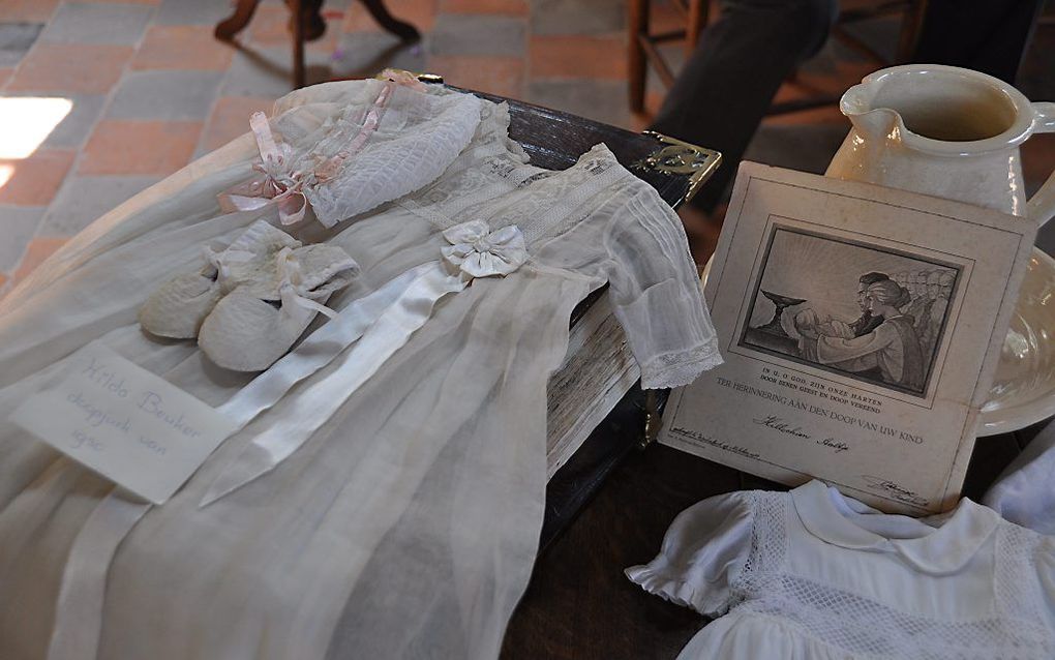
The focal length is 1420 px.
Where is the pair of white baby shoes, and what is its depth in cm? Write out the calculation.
Pixel: (249, 298)
Opposite edges: (150, 332), (355, 262)
Span in the image = sqrt((355 - 150)^2 + (332 - 262)^2) = 217 px
Actual span ≈ 13.5 cm
Depth = focal length * actual span / span in the image = 1420 * 13.5 / 217 = 88.3 cm
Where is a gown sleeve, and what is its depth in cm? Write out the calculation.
Pixel: (658, 295)
Opposite edges: (635, 193), (682, 384)
Span in the image = sqrt((682 - 635)^2 + (384 - 193)^2) = 197 px
Actual span ≈ 13.0 cm
Depth = focal length * actual span / span in the image = 1420 * 13.0 / 197 = 93.7 cm
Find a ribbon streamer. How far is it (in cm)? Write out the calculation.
Pixel: (338, 382)
Opposite edges: (202, 506), (459, 273)
Span in the image = sqrt((459 - 202)^2 + (506 - 273)^2) = 347 px
Actual span ≈ 20.7 cm
Depth = focal length * actual span / span in the image = 1420 * 20.7 / 347 = 84.7 cm
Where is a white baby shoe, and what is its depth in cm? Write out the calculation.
Pixel: (212, 281)
Opposite edges: (147, 329), (281, 231)
Span in the image = sqrt((281 - 147)^2 + (329 - 231)^2) = 166 px
Actual span ≈ 10.6 cm
Depth = focal length * actual span / span in the image = 1420 * 10.6 / 166 = 90.7 cm
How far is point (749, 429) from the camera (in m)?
1.017
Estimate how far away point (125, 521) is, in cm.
77.4
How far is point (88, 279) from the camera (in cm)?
91.8
